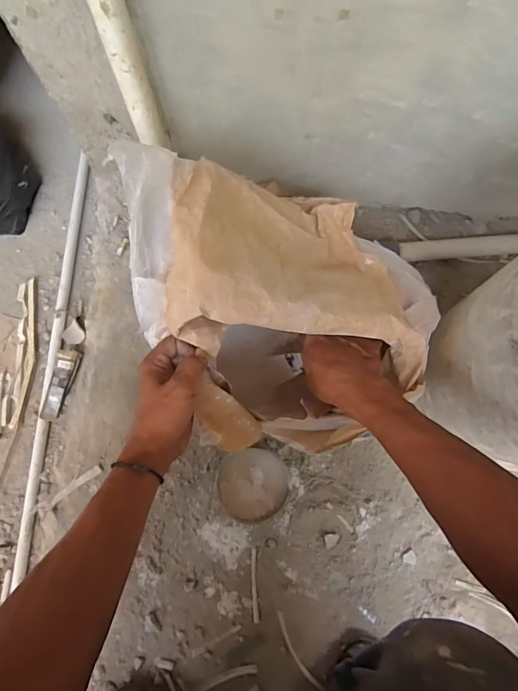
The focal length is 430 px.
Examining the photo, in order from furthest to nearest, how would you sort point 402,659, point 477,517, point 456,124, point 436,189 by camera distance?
point 436,189, point 456,124, point 477,517, point 402,659

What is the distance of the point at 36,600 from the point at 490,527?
1.119 feet

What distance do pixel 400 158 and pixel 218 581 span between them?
26.13 inches

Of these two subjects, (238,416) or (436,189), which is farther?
(436,189)

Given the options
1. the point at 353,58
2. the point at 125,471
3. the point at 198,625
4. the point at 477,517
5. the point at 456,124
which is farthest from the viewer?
the point at 198,625

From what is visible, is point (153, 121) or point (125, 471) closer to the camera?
point (125, 471)

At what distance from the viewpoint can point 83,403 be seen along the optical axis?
676 millimetres

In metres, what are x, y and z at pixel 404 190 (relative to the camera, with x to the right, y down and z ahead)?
(0.233, -0.247, 0.691)

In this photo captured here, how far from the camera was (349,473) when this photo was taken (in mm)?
663

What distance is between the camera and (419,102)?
0.52 m

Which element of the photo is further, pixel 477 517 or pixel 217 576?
pixel 217 576

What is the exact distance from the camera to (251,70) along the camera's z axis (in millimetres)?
489

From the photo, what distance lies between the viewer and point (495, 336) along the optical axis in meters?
0.45

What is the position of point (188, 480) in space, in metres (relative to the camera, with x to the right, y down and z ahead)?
(-0.107, 0.204, 0.656)

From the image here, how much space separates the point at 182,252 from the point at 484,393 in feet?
1.19

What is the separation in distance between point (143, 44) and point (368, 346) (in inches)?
16.49

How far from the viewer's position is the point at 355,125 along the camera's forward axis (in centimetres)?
56.1

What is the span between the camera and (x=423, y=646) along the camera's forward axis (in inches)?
11.18

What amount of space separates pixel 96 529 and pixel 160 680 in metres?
0.39

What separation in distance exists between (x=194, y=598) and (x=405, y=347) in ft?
1.51

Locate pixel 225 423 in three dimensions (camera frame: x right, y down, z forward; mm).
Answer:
(-40, 93, 516)

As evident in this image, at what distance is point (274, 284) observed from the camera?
1.493 feet

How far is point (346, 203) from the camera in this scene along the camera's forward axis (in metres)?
0.57
